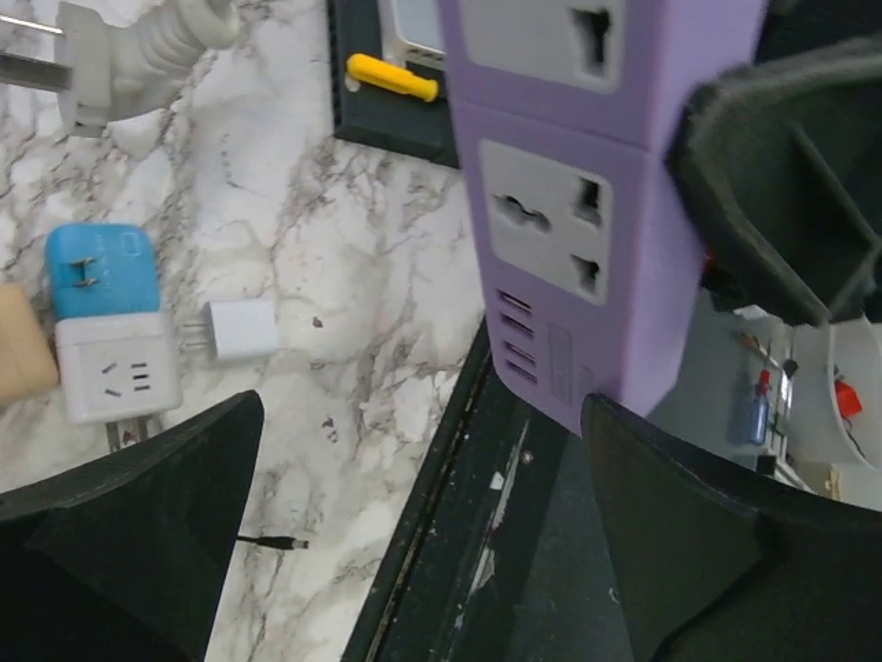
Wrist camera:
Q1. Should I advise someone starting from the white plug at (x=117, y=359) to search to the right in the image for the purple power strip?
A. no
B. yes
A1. B. yes

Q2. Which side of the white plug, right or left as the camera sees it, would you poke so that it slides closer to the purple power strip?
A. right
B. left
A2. B. left

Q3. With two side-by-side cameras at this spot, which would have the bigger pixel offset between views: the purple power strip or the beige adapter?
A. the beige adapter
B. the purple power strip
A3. B. the purple power strip

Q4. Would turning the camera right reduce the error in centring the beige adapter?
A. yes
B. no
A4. B. no

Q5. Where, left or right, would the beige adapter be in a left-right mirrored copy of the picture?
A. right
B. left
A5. A. right

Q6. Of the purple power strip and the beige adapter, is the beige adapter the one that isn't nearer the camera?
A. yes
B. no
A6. A. yes

